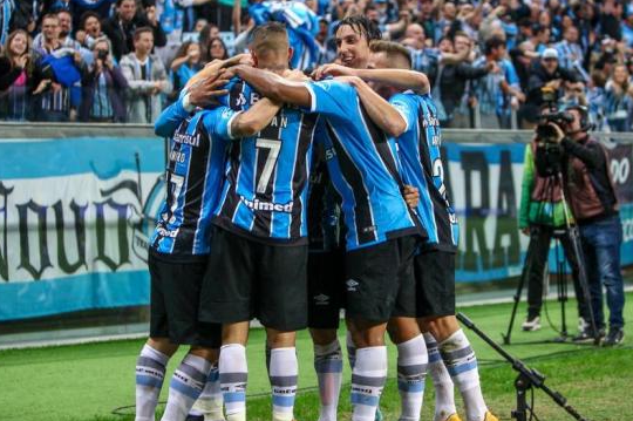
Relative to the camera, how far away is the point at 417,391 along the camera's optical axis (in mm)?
6300

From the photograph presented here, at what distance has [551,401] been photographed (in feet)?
25.9

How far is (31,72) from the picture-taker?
12256 mm

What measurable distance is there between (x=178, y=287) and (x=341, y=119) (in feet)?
4.06

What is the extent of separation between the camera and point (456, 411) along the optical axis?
746cm

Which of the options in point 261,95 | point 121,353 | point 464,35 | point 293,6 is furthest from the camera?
point 464,35

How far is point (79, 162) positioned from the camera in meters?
11.4

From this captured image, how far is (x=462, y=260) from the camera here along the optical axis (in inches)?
563

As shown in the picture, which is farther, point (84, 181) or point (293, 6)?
point (293, 6)

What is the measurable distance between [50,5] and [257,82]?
9.47 metres

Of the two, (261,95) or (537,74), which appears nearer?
(261,95)

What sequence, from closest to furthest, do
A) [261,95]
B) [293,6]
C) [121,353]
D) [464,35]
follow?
[261,95], [121,353], [293,6], [464,35]

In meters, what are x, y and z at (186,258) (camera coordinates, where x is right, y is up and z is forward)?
(-0.68, -0.25, 6.23)

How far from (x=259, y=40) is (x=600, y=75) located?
15.8 m

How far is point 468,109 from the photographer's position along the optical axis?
592 inches

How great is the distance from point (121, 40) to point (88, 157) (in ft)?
11.3

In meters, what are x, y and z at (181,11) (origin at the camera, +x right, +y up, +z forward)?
(-1.92, 2.83, 16.70)

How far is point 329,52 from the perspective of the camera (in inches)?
670

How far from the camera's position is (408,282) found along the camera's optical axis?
20.9 feet

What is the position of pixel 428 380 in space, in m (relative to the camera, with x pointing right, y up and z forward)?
(0.85, -1.29, 8.99)

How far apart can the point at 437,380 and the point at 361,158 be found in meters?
1.49

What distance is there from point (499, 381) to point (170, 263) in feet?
10.9
